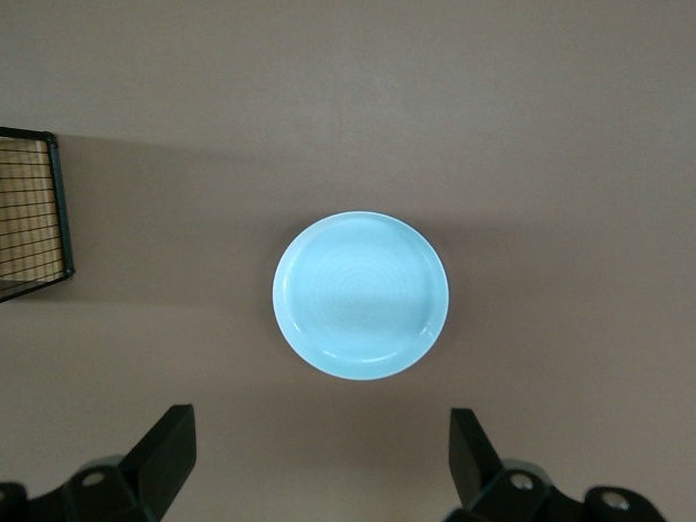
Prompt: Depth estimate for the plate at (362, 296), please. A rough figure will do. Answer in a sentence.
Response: The distance from the camera to the plate at (362, 296) is 47 centimetres.

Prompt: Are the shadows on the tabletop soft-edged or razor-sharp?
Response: The shadows on the tabletop are mostly soft-edged.

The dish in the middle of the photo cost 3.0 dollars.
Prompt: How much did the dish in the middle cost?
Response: 3.0 dollars

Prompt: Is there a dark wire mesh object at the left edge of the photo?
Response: Yes, there is.

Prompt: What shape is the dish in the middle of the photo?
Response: The dish is round.

